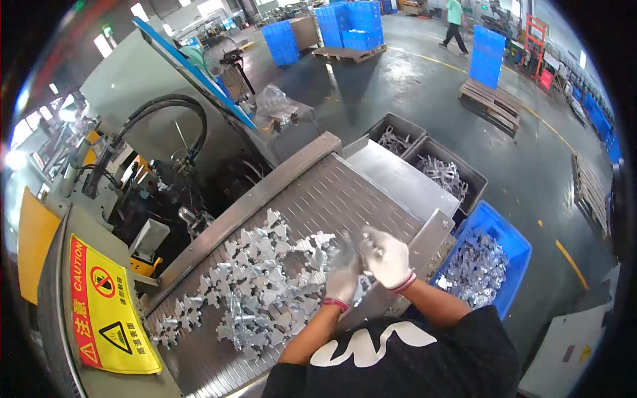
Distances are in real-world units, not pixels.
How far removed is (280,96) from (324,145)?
852 millimetres

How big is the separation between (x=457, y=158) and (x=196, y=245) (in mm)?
1521

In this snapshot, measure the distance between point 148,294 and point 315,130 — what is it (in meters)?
1.451

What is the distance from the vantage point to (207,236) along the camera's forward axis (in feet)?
2.422

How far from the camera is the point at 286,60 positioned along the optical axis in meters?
3.157

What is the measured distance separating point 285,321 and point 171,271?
1.836ft

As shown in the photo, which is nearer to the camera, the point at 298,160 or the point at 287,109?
the point at 298,160

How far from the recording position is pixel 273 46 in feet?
9.823

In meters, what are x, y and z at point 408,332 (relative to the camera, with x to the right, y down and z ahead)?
(0.170, 0.226, 0.298)

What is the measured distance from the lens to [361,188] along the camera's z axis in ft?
2.544

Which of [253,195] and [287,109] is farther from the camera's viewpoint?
[287,109]

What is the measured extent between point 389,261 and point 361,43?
4334 mm

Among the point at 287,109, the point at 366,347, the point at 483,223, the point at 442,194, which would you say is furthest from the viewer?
the point at 287,109

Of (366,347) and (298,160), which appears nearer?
(366,347)

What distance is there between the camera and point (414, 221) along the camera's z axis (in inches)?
26.04

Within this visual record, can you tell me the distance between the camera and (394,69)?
274.2 cm

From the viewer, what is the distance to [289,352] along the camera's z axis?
36.2cm

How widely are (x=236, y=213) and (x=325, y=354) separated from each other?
2.068 ft

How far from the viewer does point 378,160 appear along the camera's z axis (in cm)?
109.8

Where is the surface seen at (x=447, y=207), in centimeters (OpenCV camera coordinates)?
(64.9, -1.8, 85.8)

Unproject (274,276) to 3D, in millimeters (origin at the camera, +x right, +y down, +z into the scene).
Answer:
(-137, 214, 626)

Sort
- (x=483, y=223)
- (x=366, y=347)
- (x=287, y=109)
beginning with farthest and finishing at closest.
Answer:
(x=287, y=109) > (x=483, y=223) > (x=366, y=347)

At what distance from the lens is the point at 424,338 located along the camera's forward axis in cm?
25.6
